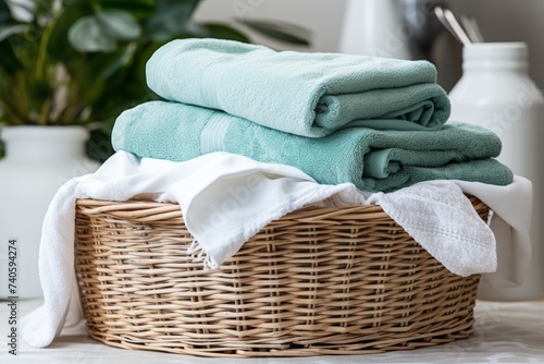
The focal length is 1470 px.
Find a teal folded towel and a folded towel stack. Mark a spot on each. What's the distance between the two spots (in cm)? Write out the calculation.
Teal folded towel: at (314, 154), depth ≈ 141.2 cm
Folded towel stack: at (308, 114), depth ≈ 137.2 cm
Difference across the image ≈ 3.7 cm
Depth difference = 141.2 - 137.2 = 4.0 cm
Straight-line distance = sqrt(difference across the image^2 + depth difference^2) = sqrt(3.7^2 + 4.0^2) = 5.4 cm
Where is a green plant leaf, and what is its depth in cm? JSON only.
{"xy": [280, 31], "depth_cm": 208.0}
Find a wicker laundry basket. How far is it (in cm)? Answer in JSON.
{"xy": [266, 286], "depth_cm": 140.4}
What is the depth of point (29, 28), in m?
2.09
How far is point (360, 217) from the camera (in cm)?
136.7
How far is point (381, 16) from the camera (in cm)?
192.1
